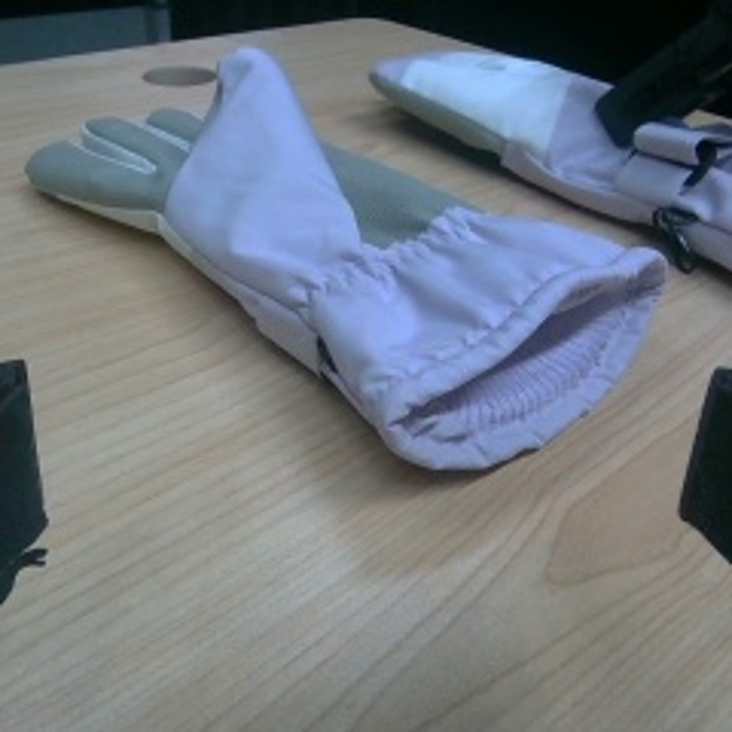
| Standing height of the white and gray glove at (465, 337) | 0.06 metres |
